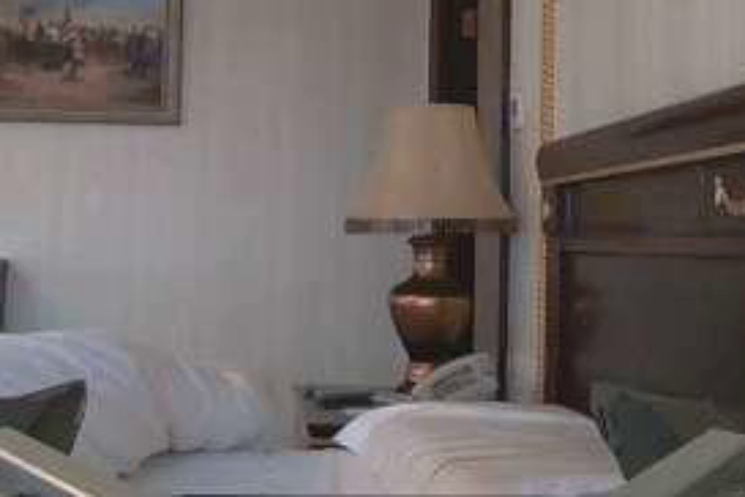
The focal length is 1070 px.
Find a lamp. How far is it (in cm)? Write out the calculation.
Pixel: (427, 184)
Opposite edges: (390, 110), (469, 334)
Size in pixels = sqrt((469 - 390)**2 + (334 - 110)**2) = 238 px
True size ~ 56.7 cm
Distance from the camera = focal length * true size / size in pixels = 1070 * 56.7 / 238 = 254.9 cm
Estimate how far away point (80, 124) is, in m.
3.739
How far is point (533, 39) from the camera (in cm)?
246.9
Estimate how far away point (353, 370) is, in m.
3.708
